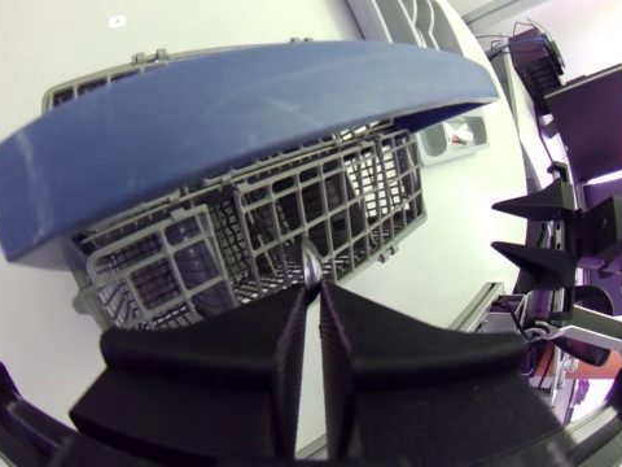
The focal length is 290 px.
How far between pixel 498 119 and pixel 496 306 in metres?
0.53

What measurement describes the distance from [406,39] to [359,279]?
0.38 m

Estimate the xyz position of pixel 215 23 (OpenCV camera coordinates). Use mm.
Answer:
(-107, -230, 254)

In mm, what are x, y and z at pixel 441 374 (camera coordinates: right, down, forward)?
(19, 22, 38)

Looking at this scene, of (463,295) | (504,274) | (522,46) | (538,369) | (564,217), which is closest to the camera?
(564,217)

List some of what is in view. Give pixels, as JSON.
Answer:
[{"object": "silvery utensil", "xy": [314, 267]}]

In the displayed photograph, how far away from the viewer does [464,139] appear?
0.50 meters

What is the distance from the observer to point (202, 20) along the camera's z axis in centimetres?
24.5

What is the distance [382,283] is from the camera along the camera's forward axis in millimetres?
352

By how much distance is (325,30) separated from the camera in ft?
1.11

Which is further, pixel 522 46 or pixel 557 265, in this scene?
pixel 522 46

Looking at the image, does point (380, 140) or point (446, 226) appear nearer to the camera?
point (380, 140)

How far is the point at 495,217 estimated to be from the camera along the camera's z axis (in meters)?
0.56

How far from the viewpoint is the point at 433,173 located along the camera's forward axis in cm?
42.9

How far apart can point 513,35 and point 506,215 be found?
108.1cm

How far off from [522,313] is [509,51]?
4.167ft

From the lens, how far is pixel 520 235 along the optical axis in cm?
65.2

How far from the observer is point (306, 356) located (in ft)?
0.94
